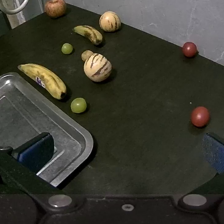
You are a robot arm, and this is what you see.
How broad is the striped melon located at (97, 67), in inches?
Just about 2.0 in.
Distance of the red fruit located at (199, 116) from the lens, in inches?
It's about 13.1 in away.
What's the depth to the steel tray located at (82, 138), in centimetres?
34.4 cm or so.
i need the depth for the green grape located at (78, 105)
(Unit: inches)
Its depth is about 15.2 in.
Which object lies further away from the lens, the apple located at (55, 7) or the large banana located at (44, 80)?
The apple is farther.
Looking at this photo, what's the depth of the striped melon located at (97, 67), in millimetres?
417 mm, roughly.
